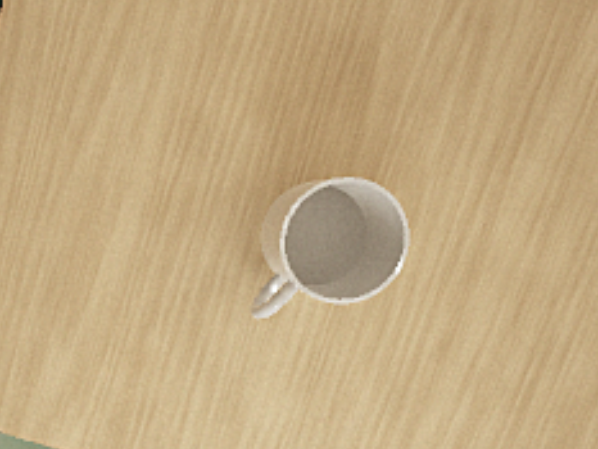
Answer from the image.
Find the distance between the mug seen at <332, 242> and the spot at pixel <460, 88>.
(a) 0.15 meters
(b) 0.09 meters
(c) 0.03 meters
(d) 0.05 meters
(a) 0.15 meters
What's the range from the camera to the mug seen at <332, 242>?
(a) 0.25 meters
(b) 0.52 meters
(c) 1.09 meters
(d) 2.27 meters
(b) 0.52 meters
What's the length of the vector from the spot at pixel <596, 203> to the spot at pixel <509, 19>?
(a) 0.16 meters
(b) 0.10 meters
(a) 0.16 meters
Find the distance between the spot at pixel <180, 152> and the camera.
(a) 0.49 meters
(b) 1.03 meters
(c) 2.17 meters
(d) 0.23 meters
(a) 0.49 meters
